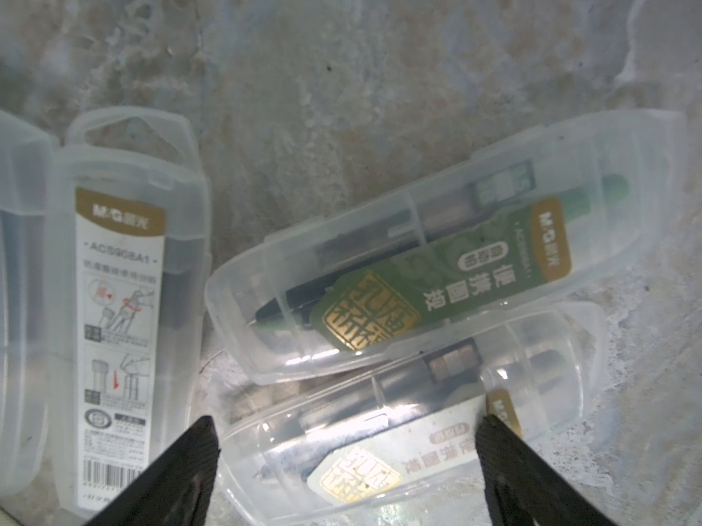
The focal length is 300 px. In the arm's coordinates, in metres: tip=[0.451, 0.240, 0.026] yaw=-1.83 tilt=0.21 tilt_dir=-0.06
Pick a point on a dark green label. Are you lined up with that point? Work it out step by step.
Dark green label: pixel (507, 256)
Spot straight below the gripper: (342, 414)
Offset right in the image ≈ 0.046 m
Offset up in the image ≈ 0.054 m
Image right, in the arm's axes = (cos(yaw), sin(yaw)) = (cos(-1.83), sin(-1.83)) = (-0.256, -0.967)
Image up, in the arm's axes = (-sin(yaw), cos(yaw)) = (0.967, -0.256)
Move = offset right × image right + offset up × image up = 0.046 × (-0.256, -0.967) + 0.054 × (0.967, -0.256) = (0.040, -0.058) m
Target = tip + move = (0.451, 0.240) + (0.040, -0.058) = (0.491, 0.182) m
Length of the move = √(0.040² + (-0.058)²) = 0.070 m
Lined up (within 0.02 m)? 0.070 ≥ 0.02, so no
